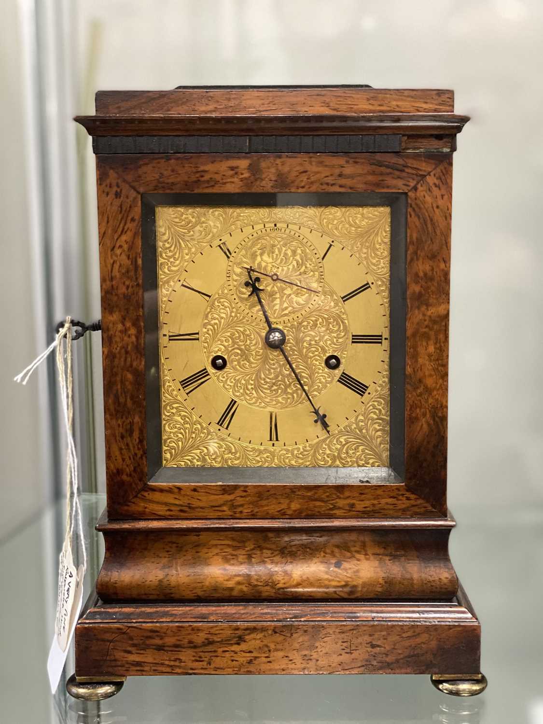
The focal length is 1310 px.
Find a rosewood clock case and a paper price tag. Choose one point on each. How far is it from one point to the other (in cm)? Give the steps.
Rosewood clock case: at (279, 521), depth ≈ 62.1 cm
Paper price tag: at (64, 612), depth ≈ 62.7 cm
Difference across the image ≈ 11.1 cm
Depth difference = 62.7 − 62.1 = 0.6 cm
Straight-line distance = √(difference across the image² + depth difference²) = √(11.1² + 0.6²) = 11.1 cm
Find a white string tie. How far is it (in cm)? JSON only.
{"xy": [68, 421], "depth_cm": 63.6}
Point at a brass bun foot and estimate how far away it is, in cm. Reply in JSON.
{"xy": [92, 689], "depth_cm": 61.4}
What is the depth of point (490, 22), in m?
0.804
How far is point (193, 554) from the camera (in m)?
0.622
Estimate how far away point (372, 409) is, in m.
0.628
